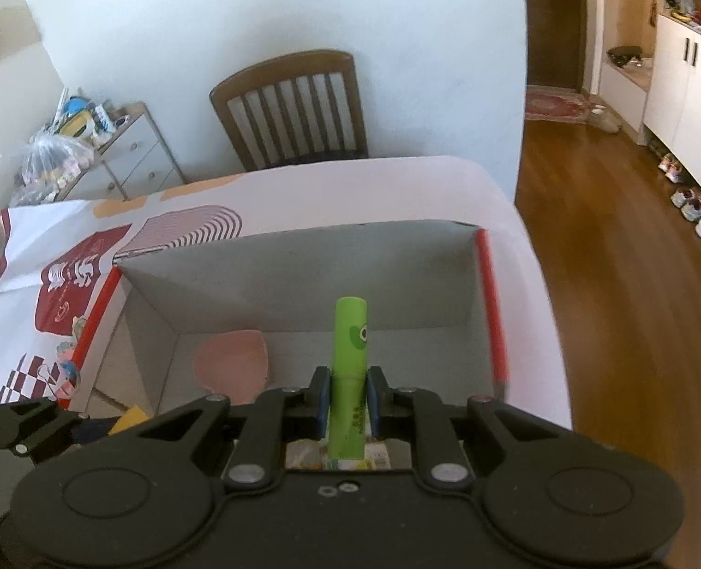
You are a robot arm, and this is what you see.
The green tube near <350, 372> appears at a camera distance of 12.7 centimetres.
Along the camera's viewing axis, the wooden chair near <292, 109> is 99.2 centimetres out.
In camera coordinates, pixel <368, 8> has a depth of 72.0 centimetres.
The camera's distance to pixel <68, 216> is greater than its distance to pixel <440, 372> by 35.2 centimetres.
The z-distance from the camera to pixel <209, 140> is 109.8 centimetres.
